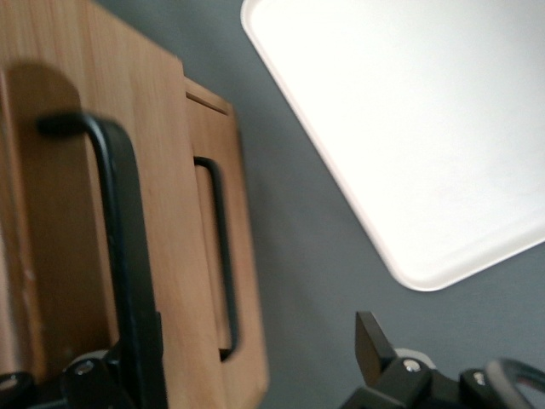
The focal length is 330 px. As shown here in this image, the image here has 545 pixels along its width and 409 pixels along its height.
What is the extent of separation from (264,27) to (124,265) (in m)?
0.353

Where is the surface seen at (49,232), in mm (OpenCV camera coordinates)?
(-95, 11, 136)

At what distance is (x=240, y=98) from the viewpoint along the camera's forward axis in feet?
1.293

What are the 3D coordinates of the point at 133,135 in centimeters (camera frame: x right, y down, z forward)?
(-8.1, -4.0, 18.6)

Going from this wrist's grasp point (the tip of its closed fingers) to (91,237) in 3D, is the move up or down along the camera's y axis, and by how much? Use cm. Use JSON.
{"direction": "up", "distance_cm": 3.8}

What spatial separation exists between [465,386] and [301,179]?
300mm

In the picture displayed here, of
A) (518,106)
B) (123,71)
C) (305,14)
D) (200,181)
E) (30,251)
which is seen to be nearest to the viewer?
(30,251)

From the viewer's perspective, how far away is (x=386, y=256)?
35.1cm

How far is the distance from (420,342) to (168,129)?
324 mm

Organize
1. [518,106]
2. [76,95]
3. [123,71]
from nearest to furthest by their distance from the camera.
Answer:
[76,95], [123,71], [518,106]

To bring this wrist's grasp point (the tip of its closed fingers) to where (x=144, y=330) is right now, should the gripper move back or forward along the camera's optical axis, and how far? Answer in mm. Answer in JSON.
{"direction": "back", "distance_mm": 39}

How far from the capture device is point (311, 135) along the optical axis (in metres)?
0.369

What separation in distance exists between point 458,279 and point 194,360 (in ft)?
0.879

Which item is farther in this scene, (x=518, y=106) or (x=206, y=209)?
(x=518, y=106)

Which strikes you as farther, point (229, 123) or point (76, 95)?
point (229, 123)

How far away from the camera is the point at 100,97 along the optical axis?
16.9cm

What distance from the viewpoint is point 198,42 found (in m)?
0.407

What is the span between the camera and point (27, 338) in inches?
4.83

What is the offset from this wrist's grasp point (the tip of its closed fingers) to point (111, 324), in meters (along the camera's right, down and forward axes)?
(-0.069, 0.004, 0.001)

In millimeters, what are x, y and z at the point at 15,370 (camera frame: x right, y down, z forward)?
(-95, 60, 119)

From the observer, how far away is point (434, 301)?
1.113 ft

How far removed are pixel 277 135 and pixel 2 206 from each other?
292 millimetres

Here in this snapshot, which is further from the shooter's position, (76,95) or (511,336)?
(511,336)

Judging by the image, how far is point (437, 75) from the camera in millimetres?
329

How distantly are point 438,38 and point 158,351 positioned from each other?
367mm

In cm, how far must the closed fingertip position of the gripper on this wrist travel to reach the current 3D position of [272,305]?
24.9

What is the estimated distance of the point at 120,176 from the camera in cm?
11.5
